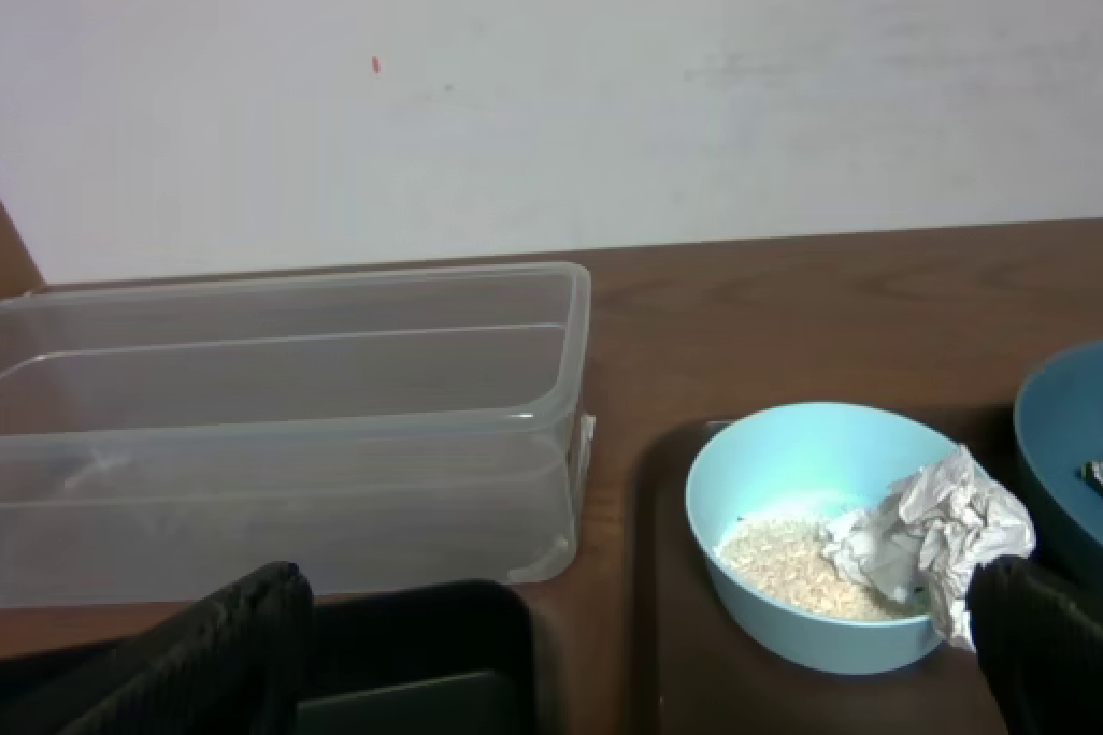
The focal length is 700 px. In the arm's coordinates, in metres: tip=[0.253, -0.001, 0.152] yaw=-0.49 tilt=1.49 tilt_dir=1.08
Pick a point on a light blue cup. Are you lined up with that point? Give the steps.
Light blue cup: at (811, 456)
Spot straight below the gripper: below the picture
Error right in the picture ≈ 0.079 m
Error up in the picture ≈ 0.195 m
Picture right, in the arm's axes = (cos(yaw), sin(yaw)) = (cos(-0.49), sin(-0.49)) = (0.882, -0.471)
Picture up, in the arm's axes = (-sin(yaw), cos(yaw)) = (0.471, 0.882)
Move = error right × picture right + error up × picture up = 0.079 × (0.882, -0.471) + 0.195 × (0.471, 0.882) = (0.162, 0.135) m
New position = tip + move = (0.253, -0.001) + (0.162, 0.135) = (0.415, 0.134) m
Distance to move = √(0.162² + 0.135²) = 0.211 m
Lined up (within 0.02 m)? 0.211 ≥ 0.02, so no
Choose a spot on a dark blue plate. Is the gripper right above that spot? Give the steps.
Dark blue plate: at (1101, 390)
Spot straight below the gripper: below the picture
Error right in the picture ≈ 0.234 m
Error up in the picture ≈ 0.229 m
Picture right, in the arm's axes = (cos(yaw), sin(yaw)) = (cos(-0.49), sin(-0.49)) = (0.882, -0.471)
Picture up, in the arm's axes = (-sin(yaw), cos(yaw)) = (0.471, 0.882)
Move = error right × picture right + error up × picture up = 0.234 × (0.882, -0.471) + 0.229 × (0.471, 0.882) = (0.314, 0.092) m
New position = tip + move = (0.253, -0.001) + (0.314, 0.092) = (0.567, 0.091) m
Distance to move = √(0.314² + 0.092²) = 0.327 m
Lined up (within 0.02 m)? 0.327 ≥ 0.02, so no
